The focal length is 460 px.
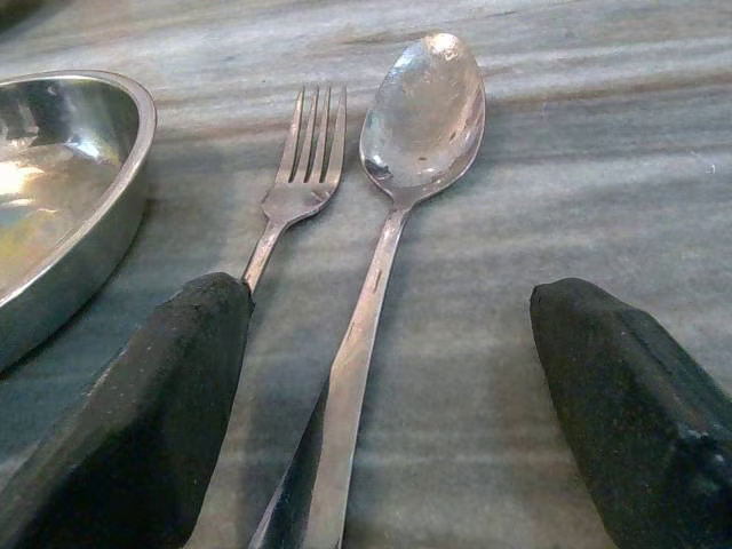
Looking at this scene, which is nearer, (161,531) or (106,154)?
(161,531)

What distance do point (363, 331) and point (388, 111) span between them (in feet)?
0.237

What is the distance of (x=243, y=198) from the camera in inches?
6.26

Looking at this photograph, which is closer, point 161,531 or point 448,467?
point 161,531

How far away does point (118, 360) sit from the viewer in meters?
0.064

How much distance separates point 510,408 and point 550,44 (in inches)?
6.36

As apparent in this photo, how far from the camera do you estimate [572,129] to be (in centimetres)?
14.9

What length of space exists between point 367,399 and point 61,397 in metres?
0.079

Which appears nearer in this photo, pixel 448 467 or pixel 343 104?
pixel 448 467

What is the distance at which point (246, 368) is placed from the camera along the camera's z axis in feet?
0.367

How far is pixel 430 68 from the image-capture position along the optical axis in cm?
14.4

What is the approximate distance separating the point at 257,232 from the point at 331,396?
0.064 m

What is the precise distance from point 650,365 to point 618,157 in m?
0.094

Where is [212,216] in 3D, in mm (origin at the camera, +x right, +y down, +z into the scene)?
(-51, -17, 155)

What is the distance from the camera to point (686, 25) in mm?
178

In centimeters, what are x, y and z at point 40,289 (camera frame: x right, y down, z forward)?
(-7.2, 0.5, 10.3)

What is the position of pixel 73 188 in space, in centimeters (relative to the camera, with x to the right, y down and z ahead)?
(-11.0, -3.0, 17.5)

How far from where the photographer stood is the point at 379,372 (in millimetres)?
106

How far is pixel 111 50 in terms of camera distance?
0.293 m

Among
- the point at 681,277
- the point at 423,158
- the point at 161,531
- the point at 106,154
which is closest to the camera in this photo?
the point at 161,531

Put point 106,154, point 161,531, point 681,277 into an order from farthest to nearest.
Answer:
point 106,154
point 681,277
point 161,531

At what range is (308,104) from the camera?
0.190 m

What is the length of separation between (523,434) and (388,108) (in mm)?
101
